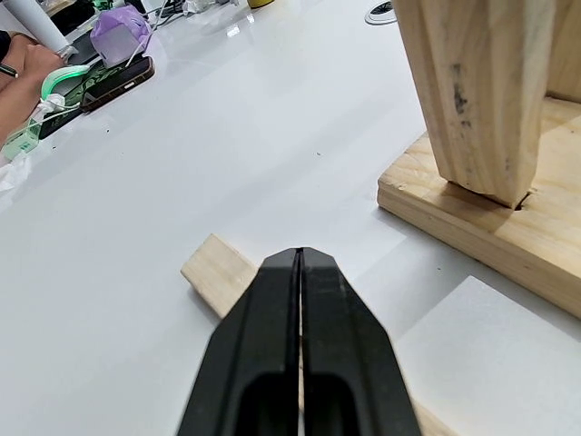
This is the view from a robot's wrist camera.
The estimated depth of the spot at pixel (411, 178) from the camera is 15.6 cm.
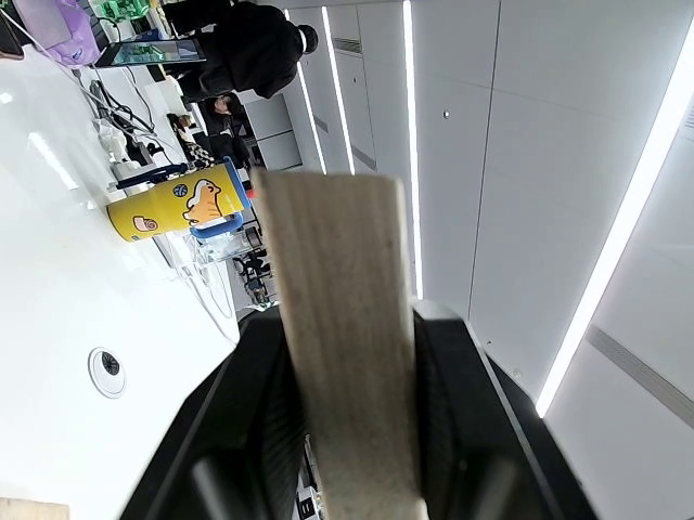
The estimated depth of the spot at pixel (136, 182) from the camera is 52.0 cm.
